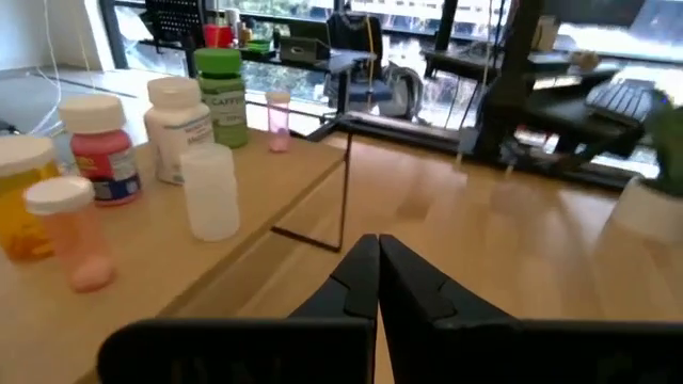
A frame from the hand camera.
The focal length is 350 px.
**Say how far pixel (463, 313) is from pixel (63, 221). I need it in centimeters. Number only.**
19.4

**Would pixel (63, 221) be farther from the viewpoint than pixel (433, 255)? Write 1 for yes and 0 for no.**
0

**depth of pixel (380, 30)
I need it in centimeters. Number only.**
275.4

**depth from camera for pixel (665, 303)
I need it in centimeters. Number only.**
40.9

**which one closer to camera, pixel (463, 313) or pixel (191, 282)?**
pixel (463, 313)

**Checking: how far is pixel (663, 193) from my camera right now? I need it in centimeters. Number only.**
51.7

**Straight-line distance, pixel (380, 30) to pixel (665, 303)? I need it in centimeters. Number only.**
275.9

